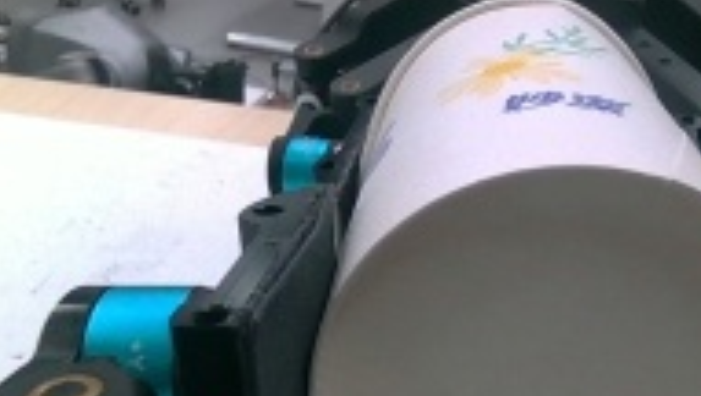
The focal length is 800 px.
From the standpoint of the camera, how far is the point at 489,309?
0.256 feet

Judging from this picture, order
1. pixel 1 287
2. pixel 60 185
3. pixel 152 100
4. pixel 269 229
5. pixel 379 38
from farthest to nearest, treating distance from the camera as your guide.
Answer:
pixel 152 100 > pixel 60 185 > pixel 1 287 > pixel 379 38 > pixel 269 229

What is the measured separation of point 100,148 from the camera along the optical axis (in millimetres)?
499

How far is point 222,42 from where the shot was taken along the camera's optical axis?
2903 mm

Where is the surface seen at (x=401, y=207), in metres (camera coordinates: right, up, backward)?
(0.005, -0.001, -0.080)

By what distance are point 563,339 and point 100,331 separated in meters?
0.046

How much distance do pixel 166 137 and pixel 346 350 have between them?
0.456m

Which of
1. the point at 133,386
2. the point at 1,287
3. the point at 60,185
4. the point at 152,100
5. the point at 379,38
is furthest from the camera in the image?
the point at 152,100

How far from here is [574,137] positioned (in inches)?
3.14

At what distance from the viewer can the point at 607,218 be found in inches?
2.91

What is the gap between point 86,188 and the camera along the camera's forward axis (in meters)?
0.451

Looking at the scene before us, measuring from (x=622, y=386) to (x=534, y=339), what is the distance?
0.011 m

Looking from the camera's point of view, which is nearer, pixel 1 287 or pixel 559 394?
pixel 559 394

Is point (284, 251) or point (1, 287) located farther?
point (1, 287)

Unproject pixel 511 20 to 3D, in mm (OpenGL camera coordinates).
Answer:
(31, 34, -149)

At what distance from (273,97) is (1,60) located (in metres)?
0.695

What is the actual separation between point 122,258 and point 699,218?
1.132 feet

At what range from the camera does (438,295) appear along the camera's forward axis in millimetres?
79

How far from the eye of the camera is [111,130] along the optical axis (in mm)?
526

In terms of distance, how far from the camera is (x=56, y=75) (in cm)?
186.3

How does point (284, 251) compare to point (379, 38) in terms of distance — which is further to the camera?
point (379, 38)

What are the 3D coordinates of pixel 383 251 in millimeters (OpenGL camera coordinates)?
(4, -5, -79)
